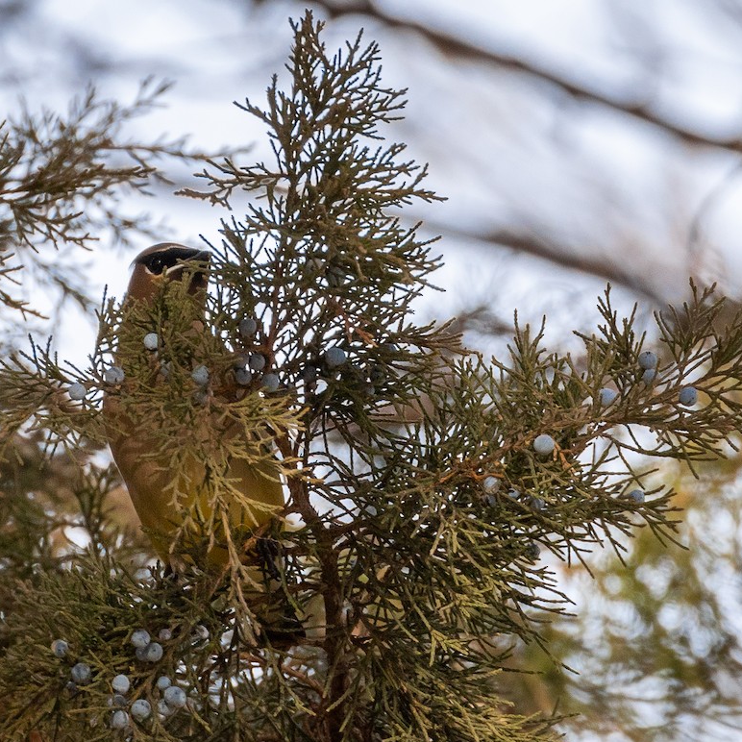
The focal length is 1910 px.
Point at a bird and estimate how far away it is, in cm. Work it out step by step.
Location: (204, 468)
Edge pixels: (138, 258), (269, 637)
Apparent span = sqrt((269 - 138)^2 + (637 - 258)^2) = 401 px
Physical span ≈ 14.5 cm
Distance from the camera = focal length * physical span / apparent span = 1910 * 14.5 / 401 = 69.1 cm
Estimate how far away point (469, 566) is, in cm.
67.2
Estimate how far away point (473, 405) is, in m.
0.684
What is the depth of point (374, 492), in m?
0.679
